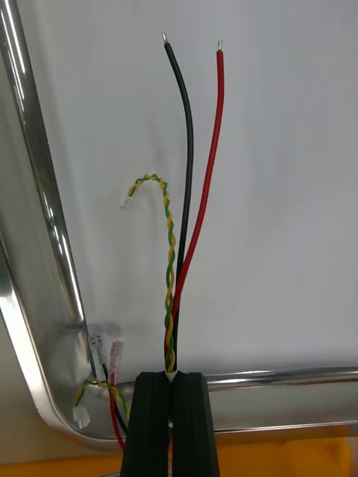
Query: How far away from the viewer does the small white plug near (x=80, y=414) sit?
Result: 0.158 m
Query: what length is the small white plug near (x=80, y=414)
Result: 0.012 m
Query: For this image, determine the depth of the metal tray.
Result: 0.138 m
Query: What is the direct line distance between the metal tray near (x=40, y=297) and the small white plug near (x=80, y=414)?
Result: 0.072 m
